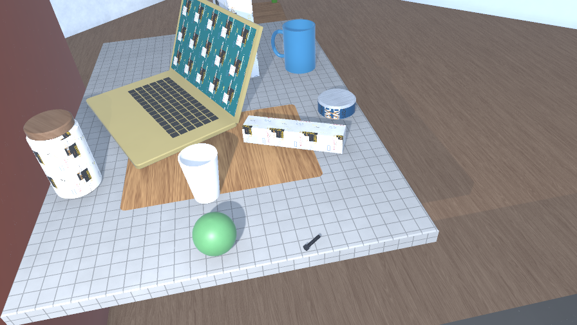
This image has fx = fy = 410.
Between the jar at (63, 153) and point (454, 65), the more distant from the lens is point (454, 65).
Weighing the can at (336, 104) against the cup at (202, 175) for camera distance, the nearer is the cup.
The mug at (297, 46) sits 40.9 inches from the camera.
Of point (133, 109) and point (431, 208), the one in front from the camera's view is point (133, 109).
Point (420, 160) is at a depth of 69.5 inches.
